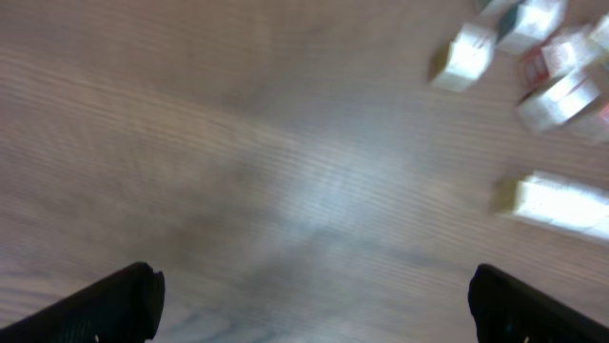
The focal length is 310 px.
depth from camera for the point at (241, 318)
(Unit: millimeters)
Close to 241 millimeters.
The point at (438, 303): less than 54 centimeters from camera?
Yep
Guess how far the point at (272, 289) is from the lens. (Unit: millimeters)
Estimated at 246 millimeters.
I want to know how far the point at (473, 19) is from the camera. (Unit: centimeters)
The point at (473, 19) sits about 29.5 centimeters away.
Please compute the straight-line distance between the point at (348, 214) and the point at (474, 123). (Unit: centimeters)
Best guess: 14.5 centimeters.
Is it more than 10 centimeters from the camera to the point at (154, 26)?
Yep
